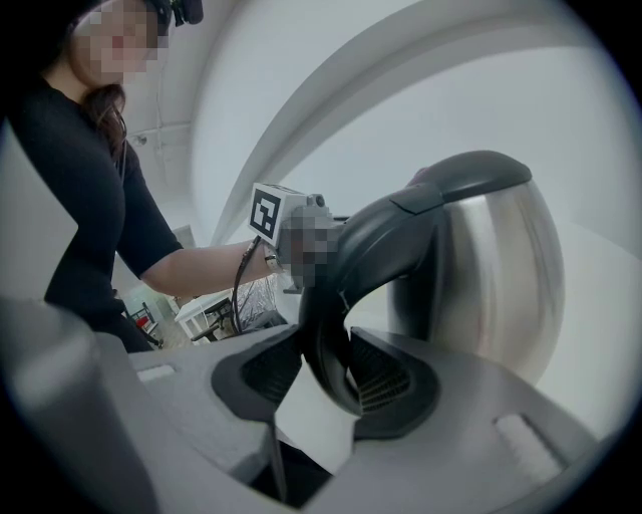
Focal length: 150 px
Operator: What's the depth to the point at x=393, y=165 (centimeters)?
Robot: I'd say 43.4 cm.
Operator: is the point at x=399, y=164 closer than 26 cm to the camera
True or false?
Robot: false
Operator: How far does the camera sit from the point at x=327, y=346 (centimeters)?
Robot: Depth: 9.3 cm.
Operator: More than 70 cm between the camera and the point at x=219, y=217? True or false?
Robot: true
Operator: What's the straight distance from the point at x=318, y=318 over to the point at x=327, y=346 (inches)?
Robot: Close to 0.9 in.
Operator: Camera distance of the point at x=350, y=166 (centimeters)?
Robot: Estimated at 52.4 cm.
